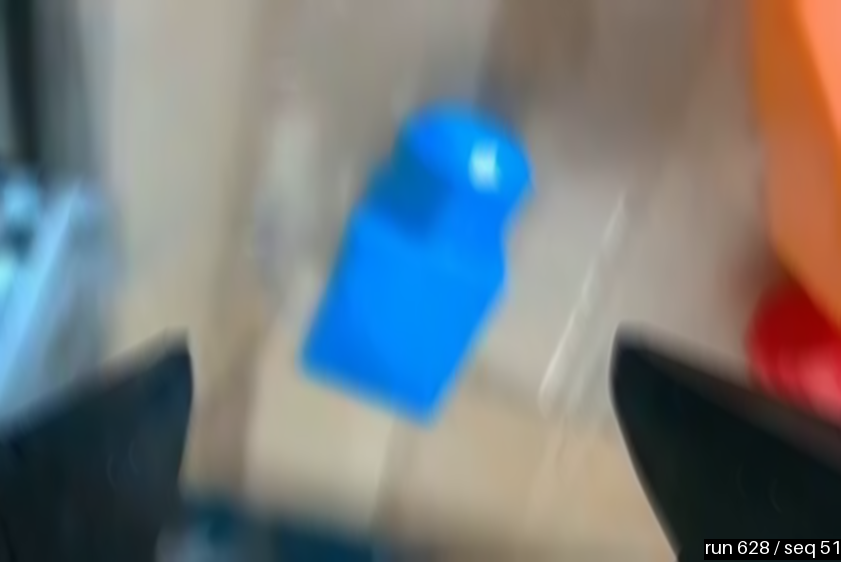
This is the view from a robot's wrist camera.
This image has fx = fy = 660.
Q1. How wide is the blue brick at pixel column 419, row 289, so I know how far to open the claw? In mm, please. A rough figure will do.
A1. 32

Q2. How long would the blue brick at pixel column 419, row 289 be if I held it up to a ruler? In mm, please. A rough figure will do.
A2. 62

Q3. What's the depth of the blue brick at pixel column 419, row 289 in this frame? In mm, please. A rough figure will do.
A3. 128

